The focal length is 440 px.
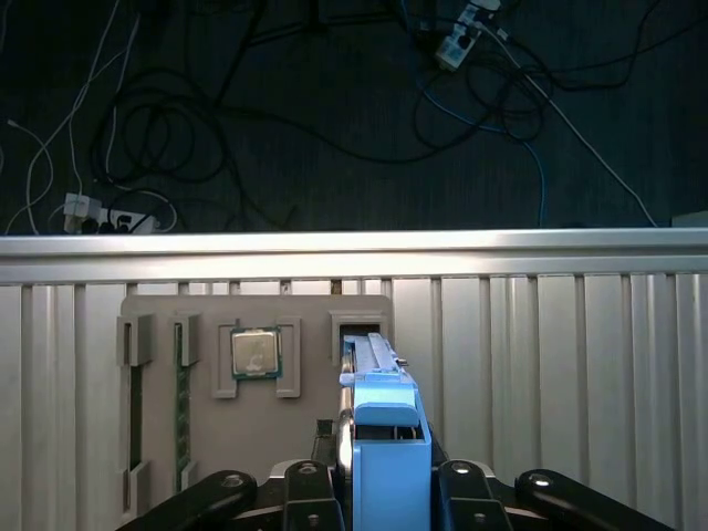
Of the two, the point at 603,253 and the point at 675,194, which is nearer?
the point at 603,253

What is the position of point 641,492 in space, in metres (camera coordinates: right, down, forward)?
(0.233, 0.180, 0.351)

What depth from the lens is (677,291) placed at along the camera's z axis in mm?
359

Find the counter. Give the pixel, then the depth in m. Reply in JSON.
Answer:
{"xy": [553, 366], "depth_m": 0.352}

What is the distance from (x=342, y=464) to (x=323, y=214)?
3.604ft

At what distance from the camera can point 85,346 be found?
33.6cm

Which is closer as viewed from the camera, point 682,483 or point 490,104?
point 682,483

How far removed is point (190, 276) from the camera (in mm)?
341

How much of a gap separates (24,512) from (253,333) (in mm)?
224

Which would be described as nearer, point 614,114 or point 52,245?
point 52,245

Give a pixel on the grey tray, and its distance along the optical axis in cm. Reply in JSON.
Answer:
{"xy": [300, 425], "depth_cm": 33.2}

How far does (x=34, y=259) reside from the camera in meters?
0.337

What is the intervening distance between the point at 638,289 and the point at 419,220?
86.5 centimetres

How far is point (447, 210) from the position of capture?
3.971 ft

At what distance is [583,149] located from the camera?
4.012ft

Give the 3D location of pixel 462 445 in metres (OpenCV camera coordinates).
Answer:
(0.087, 0.138, 0.347)

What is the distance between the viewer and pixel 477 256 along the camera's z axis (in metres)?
0.353

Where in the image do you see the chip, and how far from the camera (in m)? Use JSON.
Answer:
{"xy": [256, 354], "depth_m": 0.322}

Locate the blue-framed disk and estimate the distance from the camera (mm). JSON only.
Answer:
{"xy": [382, 415], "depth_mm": 121}

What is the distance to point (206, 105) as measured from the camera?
1187 millimetres

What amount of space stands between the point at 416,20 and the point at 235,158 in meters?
0.633
